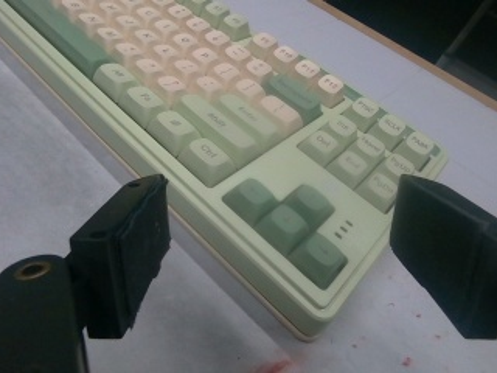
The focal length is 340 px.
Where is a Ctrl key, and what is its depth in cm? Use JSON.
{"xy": [205, 159], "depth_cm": 15.1}
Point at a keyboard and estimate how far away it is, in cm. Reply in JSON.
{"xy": [224, 112], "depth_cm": 17.9}
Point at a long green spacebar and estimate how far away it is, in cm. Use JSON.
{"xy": [81, 50], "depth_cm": 18.0}
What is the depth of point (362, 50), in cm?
36.7
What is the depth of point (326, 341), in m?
0.14
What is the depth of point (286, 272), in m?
0.13
